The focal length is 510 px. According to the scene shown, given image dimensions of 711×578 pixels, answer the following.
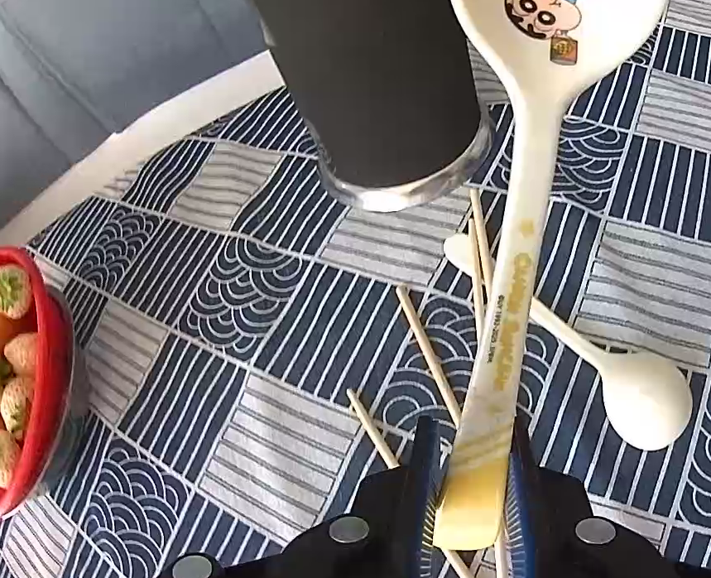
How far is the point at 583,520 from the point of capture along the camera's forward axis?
0.242 feet

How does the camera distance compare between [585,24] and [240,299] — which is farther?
[240,299]

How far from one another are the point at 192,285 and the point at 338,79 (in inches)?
6.59

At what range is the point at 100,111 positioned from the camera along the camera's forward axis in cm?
44.7

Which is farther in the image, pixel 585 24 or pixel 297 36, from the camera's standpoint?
pixel 297 36

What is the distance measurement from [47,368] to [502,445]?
0.25 meters

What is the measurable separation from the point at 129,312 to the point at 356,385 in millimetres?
185

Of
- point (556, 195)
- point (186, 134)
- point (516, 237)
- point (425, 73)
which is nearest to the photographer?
point (516, 237)

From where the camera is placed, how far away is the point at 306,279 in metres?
0.30

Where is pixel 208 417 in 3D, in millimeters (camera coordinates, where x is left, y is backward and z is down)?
(85, -273, 70)

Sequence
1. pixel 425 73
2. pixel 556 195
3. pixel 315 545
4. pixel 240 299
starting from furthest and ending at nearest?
pixel 240 299, pixel 556 195, pixel 425 73, pixel 315 545

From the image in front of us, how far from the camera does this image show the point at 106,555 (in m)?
0.25

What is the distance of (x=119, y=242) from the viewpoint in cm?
38.4

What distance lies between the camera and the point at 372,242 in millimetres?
295

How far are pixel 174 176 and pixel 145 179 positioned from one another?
0.115 ft

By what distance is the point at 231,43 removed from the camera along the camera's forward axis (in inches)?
17.05

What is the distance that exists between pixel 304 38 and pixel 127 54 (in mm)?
290

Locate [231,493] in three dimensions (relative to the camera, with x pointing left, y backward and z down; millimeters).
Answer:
(69, -246, 104)

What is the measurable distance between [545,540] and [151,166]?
16.92 inches

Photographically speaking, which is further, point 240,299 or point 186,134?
point 186,134

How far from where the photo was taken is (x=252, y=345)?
283 millimetres

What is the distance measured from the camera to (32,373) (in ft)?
0.81

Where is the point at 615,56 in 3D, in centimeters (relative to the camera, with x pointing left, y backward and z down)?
(-5.1, -8.7, -4.9)
